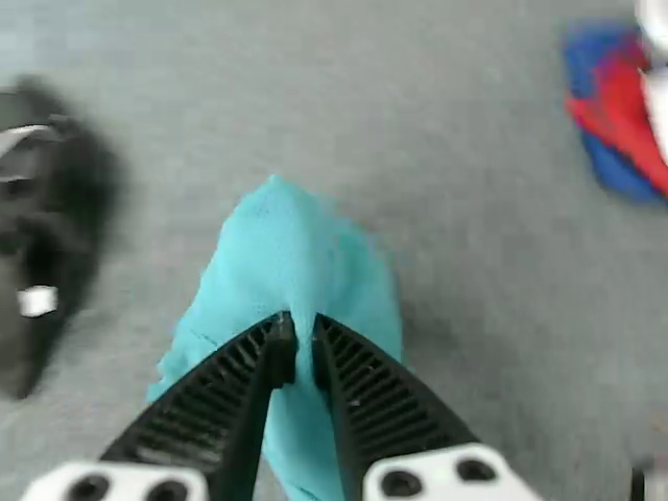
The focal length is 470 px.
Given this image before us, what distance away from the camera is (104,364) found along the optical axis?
1.082 feet

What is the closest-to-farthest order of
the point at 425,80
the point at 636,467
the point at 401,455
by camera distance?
the point at 401,455 → the point at 636,467 → the point at 425,80

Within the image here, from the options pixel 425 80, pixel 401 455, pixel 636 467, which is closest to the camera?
pixel 401 455

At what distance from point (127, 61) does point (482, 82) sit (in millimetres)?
285

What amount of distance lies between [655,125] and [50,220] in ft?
1.32

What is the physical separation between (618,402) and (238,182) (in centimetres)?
30.0

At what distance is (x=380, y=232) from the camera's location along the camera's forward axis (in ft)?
1.13

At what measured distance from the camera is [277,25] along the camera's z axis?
1.287 ft

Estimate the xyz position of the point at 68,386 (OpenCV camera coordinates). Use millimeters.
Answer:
(-175, 96, 327)

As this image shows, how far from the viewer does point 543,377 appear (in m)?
0.31

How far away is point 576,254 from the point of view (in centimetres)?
33.3

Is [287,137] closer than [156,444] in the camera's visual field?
No

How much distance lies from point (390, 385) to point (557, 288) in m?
0.27

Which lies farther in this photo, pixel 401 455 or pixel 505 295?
pixel 505 295

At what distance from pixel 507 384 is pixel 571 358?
0.151ft

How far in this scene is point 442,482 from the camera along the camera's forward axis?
71 millimetres

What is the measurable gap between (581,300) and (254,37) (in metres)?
0.32

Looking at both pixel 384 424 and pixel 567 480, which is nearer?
pixel 384 424

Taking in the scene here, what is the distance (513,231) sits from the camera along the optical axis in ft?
1.11

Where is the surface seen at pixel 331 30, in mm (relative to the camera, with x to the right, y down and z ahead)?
(6, -176, 389)

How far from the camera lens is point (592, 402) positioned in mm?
309

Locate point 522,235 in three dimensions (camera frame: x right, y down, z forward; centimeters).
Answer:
(14.1, -0.8, 33.8)

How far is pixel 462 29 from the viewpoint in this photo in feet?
1.26
